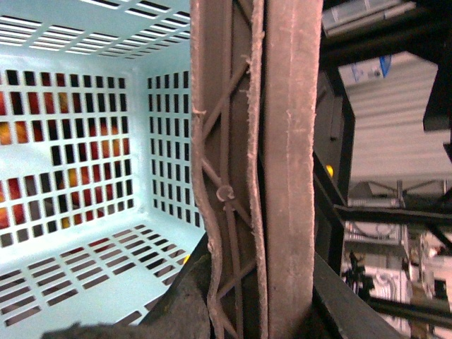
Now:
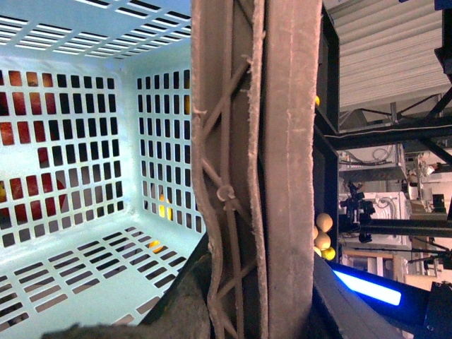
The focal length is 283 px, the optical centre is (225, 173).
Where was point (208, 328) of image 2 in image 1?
on the gripper
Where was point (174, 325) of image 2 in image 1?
on the gripper
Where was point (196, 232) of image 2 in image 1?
hidden
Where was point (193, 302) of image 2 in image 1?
on the gripper
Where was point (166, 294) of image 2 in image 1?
on the gripper
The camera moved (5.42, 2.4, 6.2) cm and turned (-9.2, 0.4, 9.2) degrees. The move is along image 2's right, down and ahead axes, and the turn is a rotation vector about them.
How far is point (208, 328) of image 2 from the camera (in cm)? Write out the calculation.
Match in image 1: it moves with the camera, so can't triangulate
Estimated depth ~ 7.1 cm
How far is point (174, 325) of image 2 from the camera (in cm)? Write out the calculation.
Match in image 1: it moves with the camera, so can't triangulate
Estimated depth ~ 6.0 cm
